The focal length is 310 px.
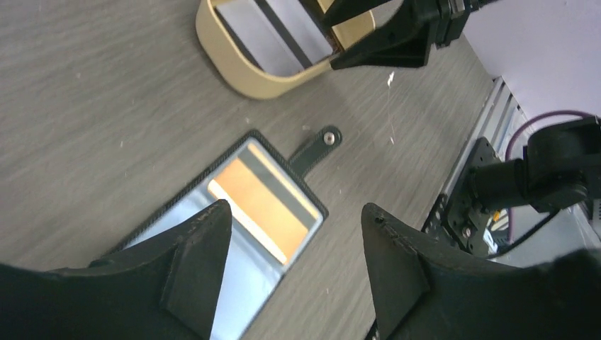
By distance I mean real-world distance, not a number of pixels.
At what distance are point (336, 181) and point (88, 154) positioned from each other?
0.20 meters

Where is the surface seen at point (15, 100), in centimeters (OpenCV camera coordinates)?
(-16.9, -4.3, 18.0)

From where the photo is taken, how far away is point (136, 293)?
6.4 centimetres

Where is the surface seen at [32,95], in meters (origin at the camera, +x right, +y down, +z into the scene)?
(-0.164, -0.047, 0.185)

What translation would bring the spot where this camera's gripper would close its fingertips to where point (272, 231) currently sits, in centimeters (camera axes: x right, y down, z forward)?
(-1.9, 2.9, 8.8)

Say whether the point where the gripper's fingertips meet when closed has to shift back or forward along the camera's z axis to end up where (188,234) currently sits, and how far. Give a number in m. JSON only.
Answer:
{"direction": "back", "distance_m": 0.050}

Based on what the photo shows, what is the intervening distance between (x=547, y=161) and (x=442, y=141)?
123 millimetres

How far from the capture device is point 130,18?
229mm

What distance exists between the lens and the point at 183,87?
0.24 metres

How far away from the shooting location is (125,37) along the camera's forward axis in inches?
8.83

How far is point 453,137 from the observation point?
0.44m

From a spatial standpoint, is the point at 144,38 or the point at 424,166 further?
the point at 424,166

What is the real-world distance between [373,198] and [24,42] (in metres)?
0.30

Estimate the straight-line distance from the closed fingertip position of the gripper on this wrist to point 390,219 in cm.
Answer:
5.1

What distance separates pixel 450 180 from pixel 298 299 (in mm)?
278

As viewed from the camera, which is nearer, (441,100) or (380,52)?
(380,52)

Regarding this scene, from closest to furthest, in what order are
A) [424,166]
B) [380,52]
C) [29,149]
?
[29,149] → [380,52] → [424,166]

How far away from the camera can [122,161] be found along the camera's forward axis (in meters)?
0.20

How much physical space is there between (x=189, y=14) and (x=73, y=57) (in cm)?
9.9

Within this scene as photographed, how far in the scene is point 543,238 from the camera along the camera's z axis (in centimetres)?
50.6

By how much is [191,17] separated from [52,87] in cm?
12.1

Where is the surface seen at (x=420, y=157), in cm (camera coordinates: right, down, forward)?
(15.3, -1.8, 38.8)

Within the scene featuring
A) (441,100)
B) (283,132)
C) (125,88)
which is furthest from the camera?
(441,100)

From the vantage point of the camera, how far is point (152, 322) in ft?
0.23

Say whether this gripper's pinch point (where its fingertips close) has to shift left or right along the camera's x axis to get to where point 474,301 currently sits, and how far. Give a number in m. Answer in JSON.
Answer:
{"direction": "right", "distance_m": 0.033}

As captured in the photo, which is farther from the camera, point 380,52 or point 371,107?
point 371,107

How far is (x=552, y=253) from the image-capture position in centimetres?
51.1
